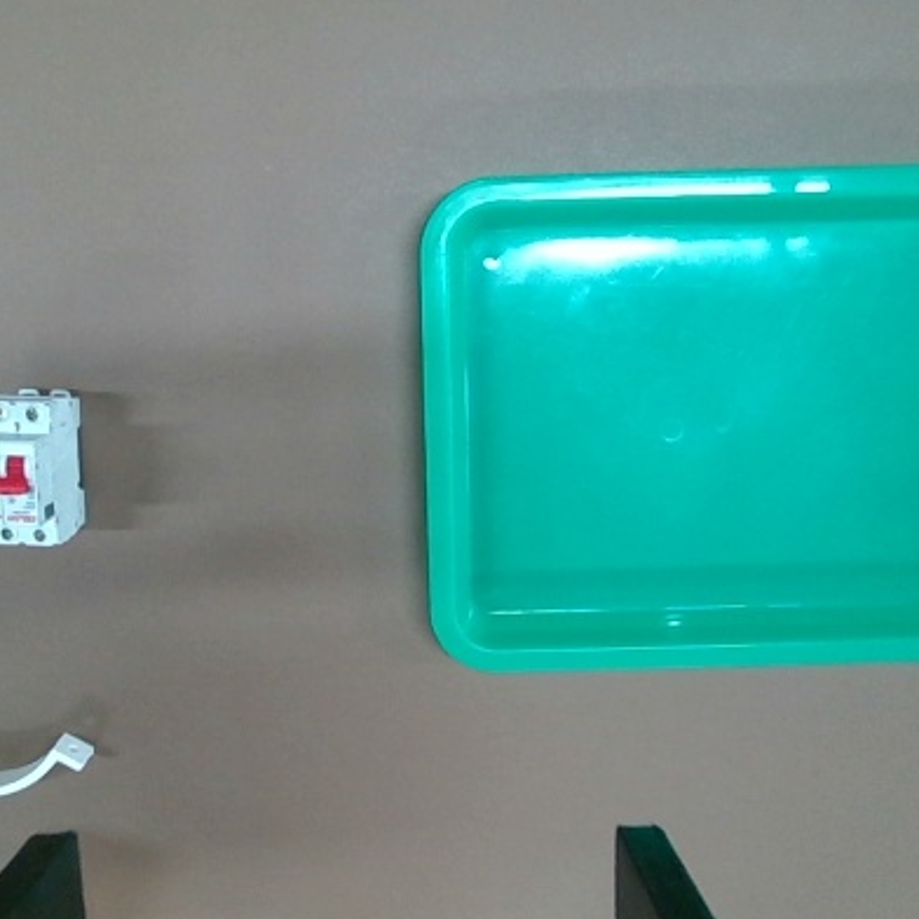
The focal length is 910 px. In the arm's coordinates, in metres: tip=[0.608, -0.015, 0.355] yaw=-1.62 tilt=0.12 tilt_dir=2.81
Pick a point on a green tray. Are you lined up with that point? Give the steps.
Green tray: at (463, 416)
Spot straight below the gripper: (404, 472)
Error right in the picture ≈ 0.032 m
Error up in the picture ≈ 0.034 m
Picture right, in the arm's axes = (cos(yaw), sin(yaw)) = (cos(-1.62), sin(-1.62)) = (-0.049, -0.999)
Picture up, in the arm's axes = (-sin(yaw), cos(yaw)) = (0.999, -0.049)
Move = error right × picture right + error up × picture up = 0.032 × (-0.049, -0.999) + 0.034 × (0.999, -0.049) = (0.032, -0.034) m
New position = tip + move = (0.608, -0.015) + (0.032, -0.034) = (0.640, -0.049) m
Distance to move = √(0.032² + (-0.034)²) = 0.047 m
Lined up (within 0.02 m)? 0.047 ≥ 0.02, so no
